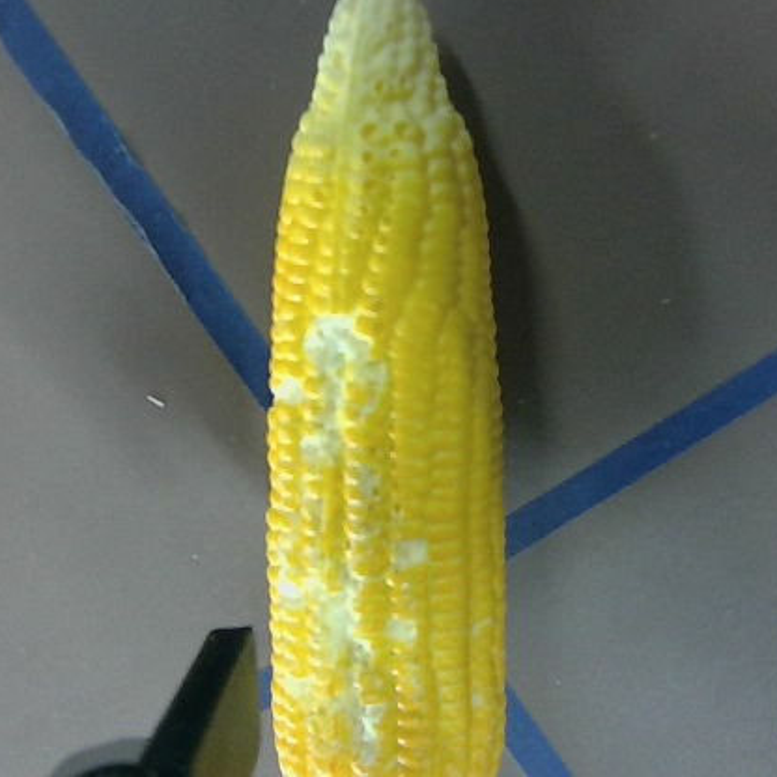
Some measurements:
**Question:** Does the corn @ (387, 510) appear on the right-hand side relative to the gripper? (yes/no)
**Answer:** no

